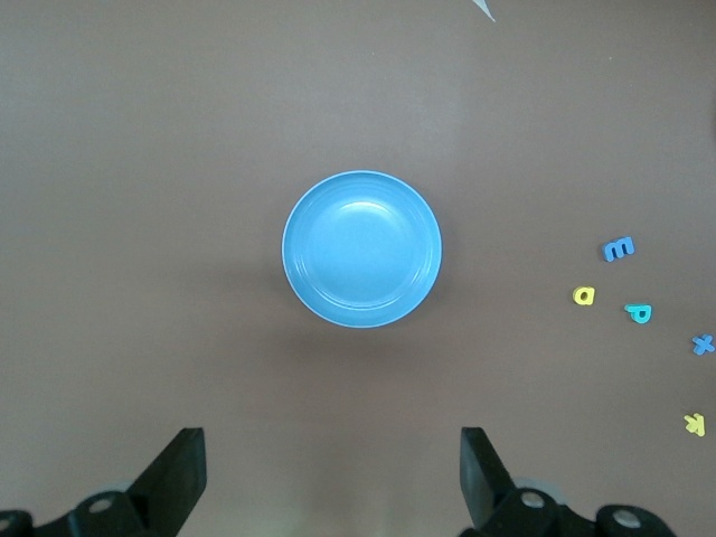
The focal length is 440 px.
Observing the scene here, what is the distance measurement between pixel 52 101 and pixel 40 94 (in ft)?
0.047

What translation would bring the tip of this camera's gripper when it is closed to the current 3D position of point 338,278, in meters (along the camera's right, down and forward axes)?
(-0.019, -0.056, 0.393)

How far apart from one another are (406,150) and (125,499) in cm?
49.2

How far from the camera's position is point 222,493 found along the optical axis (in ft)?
2.068

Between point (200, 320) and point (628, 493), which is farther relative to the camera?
point (628, 493)

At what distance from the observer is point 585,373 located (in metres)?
0.599

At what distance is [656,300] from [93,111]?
0.764 m

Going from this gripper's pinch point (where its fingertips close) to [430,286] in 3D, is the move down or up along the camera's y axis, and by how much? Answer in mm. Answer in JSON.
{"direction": "up", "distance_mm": 45}

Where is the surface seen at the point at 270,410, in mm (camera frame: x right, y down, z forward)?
(-128, 191, 605)

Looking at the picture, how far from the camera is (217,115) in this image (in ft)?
1.729

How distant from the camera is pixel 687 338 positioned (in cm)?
59.1

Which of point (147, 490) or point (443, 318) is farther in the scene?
point (443, 318)

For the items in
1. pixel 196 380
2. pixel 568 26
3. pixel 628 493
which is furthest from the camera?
pixel 628 493

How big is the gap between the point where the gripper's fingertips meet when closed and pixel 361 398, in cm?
45.2

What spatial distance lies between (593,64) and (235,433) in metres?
0.670

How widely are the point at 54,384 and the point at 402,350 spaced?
1.581ft

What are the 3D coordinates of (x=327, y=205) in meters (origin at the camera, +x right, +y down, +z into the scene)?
(-0.042, -0.085, 0.539)

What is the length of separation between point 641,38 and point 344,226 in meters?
0.422

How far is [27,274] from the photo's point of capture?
563 millimetres

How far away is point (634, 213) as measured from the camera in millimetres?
556

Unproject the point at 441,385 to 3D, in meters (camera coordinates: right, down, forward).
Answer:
(0.110, 0.155, 0.599)

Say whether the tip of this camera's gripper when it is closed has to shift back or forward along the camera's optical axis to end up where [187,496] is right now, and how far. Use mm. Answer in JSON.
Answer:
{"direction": "back", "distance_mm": 29}

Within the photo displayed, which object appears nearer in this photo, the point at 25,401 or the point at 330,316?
the point at 330,316

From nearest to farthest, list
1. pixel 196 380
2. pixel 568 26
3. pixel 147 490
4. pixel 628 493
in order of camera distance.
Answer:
1. pixel 147 490
2. pixel 568 26
3. pixel 196 380
4. pixel 628 493

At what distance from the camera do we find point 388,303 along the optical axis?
0.560 m

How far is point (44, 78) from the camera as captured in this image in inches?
20.35

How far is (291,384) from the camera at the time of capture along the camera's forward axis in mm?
597
